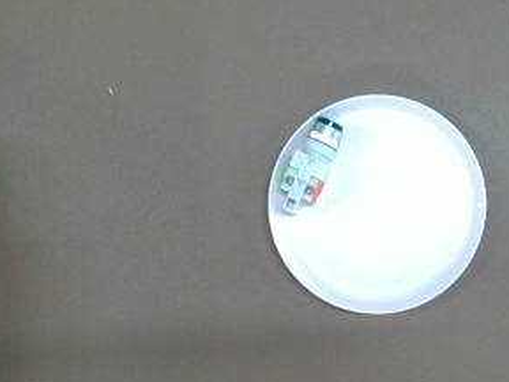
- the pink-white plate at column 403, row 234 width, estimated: 18.6 cm
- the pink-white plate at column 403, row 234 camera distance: 59.5 cm
